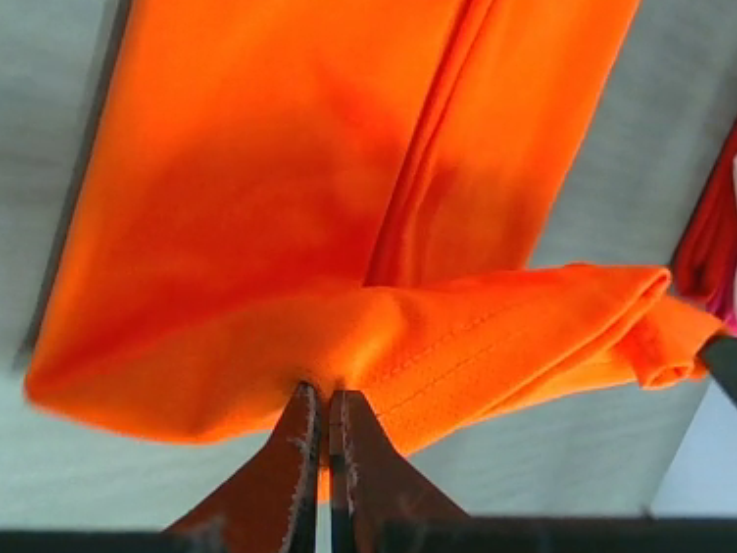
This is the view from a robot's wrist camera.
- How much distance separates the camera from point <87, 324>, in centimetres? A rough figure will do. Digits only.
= 21
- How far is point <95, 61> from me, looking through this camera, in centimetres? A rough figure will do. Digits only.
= 19
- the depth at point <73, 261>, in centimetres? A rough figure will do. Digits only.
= 20
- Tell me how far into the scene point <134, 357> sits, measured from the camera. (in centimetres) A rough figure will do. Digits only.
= 21
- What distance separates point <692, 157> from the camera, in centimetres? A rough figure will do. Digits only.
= 47
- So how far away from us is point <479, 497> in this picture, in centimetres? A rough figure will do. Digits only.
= 45
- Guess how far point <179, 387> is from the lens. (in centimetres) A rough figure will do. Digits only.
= 20
